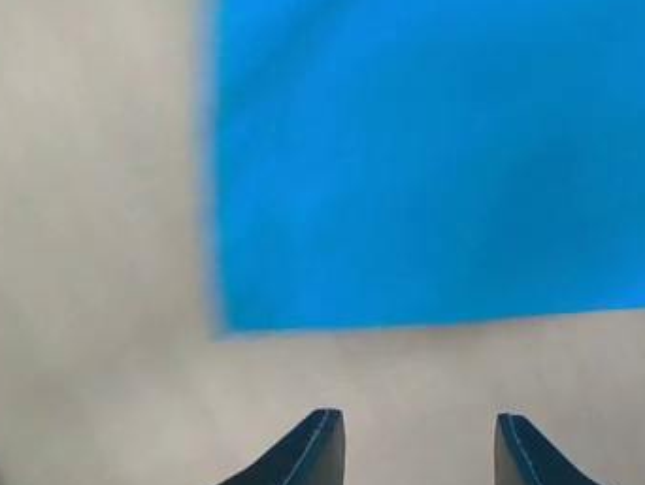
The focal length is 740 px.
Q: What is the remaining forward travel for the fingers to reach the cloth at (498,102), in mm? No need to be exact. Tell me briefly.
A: The cloth: 102 millimeters.
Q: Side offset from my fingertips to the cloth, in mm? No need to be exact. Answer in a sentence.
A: It's 22 millimeters to the right.
